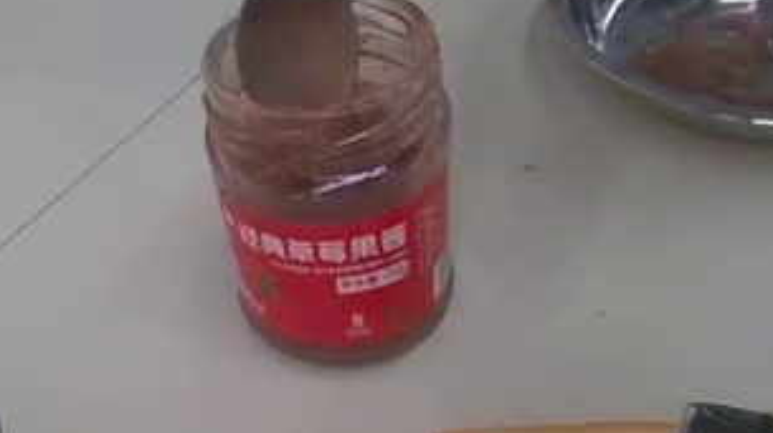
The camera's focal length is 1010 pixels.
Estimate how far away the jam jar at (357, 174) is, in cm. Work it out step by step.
Actual size ≈ 5.2 cm
Edge pixels: (215, 180), (450, 171)
Size in the image = √((450 - 215)² + (180 - 171)²) = 235 px
Distance = focal length · actual size / size in the image = 1010 · 5.2 / 235 = 22.3 cm
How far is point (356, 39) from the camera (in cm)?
20.8
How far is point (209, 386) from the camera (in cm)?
25.9
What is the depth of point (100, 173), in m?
0.325
